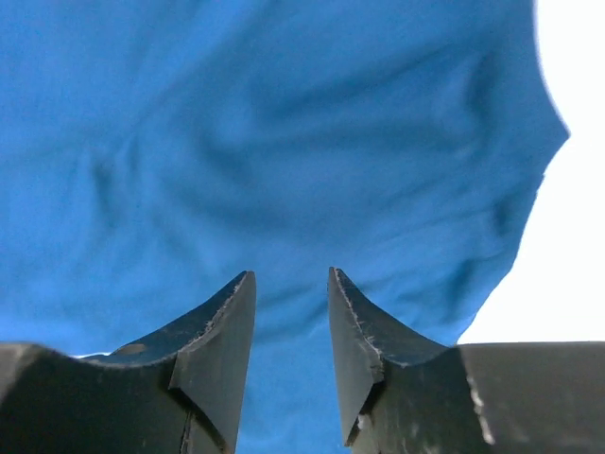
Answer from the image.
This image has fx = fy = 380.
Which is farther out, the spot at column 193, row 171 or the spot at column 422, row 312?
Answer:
The spot at column 422, row 312.
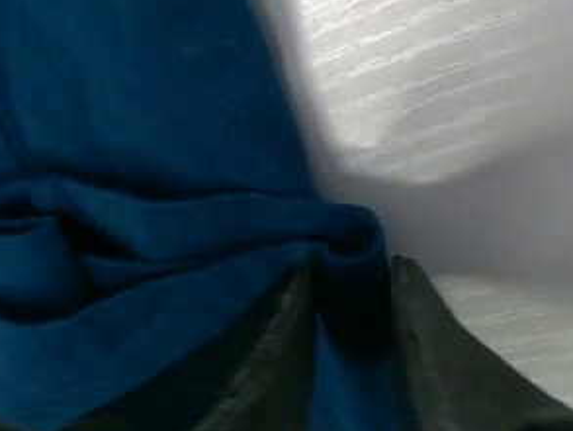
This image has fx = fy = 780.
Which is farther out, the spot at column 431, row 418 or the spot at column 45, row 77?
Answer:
The spot at column 45, row 77.
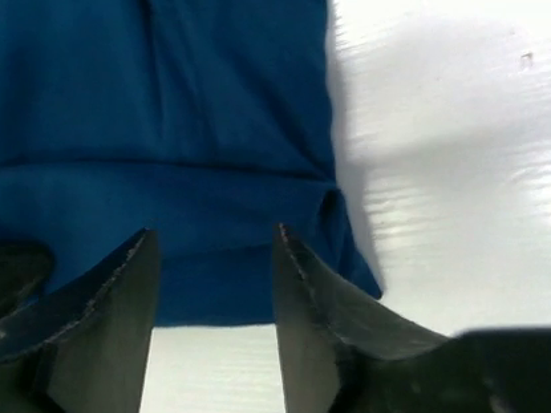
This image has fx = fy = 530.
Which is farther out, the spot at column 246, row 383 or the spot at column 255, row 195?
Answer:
The spot at column 246, row 383.
